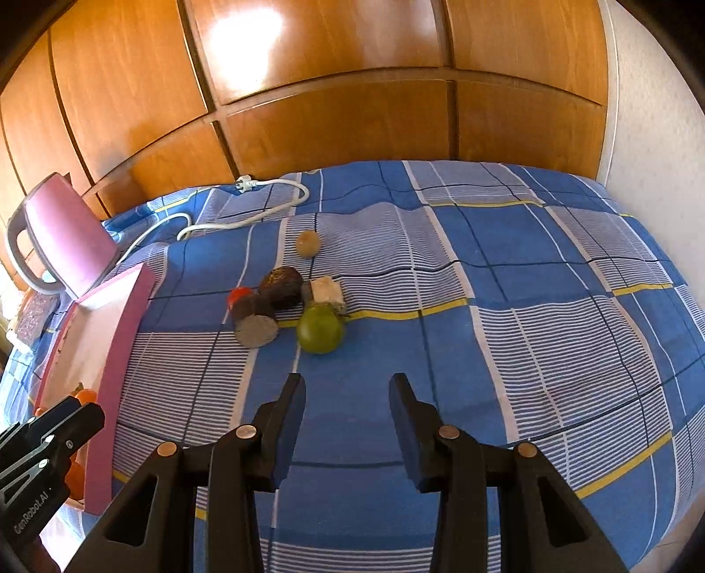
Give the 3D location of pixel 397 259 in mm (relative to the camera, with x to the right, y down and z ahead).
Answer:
(45, -43, 237)

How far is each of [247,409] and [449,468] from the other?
145 millimetres

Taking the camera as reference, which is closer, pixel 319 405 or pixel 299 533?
pixel 299 533

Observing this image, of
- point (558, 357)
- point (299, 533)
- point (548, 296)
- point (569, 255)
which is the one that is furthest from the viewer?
point (569, 255)

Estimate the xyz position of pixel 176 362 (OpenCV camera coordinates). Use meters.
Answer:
(-0.153, 0.048, 0.205)

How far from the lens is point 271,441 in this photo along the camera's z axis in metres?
0.073

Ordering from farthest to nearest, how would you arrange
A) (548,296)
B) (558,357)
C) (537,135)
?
1. (537,135)
2. (548,296)
3. (558,357)

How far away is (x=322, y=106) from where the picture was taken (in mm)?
338

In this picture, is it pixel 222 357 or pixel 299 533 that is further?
pixel 222 357

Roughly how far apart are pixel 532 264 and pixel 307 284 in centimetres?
20.8

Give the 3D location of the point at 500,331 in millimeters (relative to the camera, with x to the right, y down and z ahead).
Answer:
(112, 17, 175)

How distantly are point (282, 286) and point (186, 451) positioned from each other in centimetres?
16.5

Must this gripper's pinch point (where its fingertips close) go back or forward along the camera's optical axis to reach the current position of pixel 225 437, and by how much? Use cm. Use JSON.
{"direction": "back", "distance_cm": 5.9}

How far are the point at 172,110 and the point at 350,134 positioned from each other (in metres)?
0.326

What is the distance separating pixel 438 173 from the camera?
34.1 centimetres

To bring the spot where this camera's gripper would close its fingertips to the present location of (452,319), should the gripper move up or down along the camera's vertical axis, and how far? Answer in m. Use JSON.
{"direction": "up", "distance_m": 0.028}

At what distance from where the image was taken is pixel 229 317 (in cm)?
23.2

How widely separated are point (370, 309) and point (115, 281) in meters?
0.345

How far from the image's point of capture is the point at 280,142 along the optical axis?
38.3 cm

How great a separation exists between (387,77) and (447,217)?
26.0 centimetres

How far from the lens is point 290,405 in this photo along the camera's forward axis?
9.2cm

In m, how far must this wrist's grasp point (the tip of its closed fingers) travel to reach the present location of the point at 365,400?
0.039

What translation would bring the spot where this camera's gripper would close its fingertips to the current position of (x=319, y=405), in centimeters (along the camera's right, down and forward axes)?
(-1.9, 2.5, 3.4)

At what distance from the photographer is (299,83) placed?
0.308m

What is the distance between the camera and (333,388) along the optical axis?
17.0 cm

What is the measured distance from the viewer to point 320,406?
0.532 feet

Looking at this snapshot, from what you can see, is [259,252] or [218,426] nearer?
[218,426]
